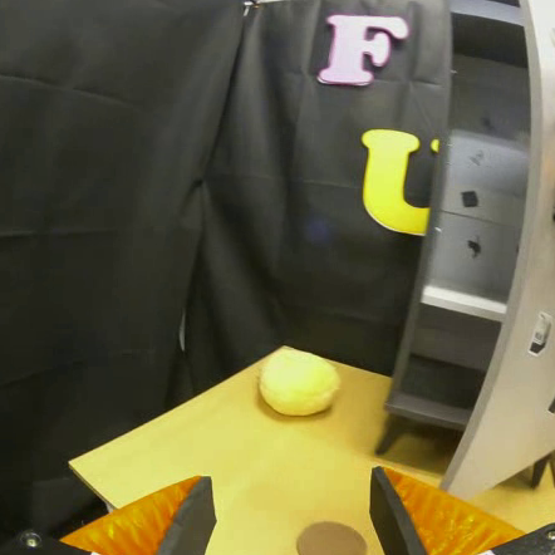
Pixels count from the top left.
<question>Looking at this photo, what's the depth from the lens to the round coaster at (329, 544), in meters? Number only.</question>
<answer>0.442</answer>
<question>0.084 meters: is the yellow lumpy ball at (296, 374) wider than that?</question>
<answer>Yes.</answer>
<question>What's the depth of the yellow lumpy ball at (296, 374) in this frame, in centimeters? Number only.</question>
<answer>79.6</answer>
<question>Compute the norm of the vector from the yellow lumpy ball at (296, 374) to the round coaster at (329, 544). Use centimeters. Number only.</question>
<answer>40.8</answer>
